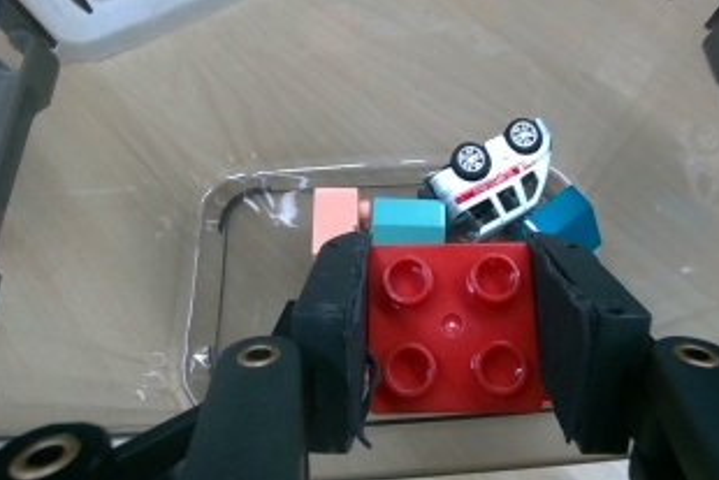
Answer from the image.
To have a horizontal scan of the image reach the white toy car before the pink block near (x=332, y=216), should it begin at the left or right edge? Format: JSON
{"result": "right"}

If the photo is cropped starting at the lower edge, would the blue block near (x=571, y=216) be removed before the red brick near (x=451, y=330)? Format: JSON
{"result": "no"}

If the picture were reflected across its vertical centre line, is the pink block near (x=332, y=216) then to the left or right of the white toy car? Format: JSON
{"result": "right"}

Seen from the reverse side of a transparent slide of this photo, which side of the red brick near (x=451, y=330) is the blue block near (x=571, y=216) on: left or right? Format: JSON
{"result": "left"}

